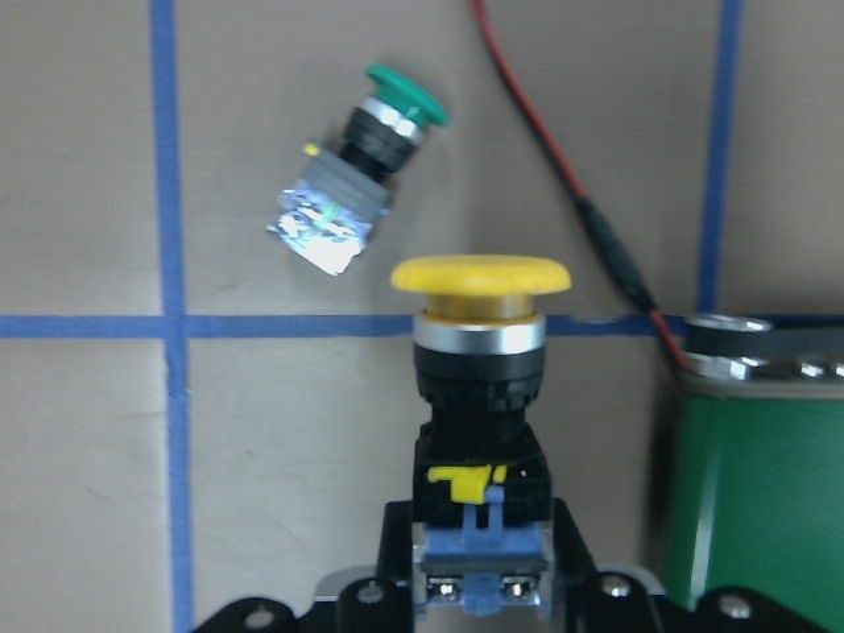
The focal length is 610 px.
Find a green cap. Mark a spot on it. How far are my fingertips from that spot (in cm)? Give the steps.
Where the fingertips would meet: at (472, 538), depth ≈ 16.0 cm
Green cap: at (397, 91), depth ≈ 23.1 cm
Ahead = object depth - fingertip depth = 23.1 - 16.0 = 7.1 cm
Right of the fingertips ≈ -2.3 cm
Down from the fingertips ≈ -14.3 cm
Distance = √(ahead² + right² + down²) = √(7.1² + (-2.3)² + (-14.3)²) = 16.1 cm
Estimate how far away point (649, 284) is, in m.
0.279
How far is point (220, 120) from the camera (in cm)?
25.7
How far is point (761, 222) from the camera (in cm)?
28.0
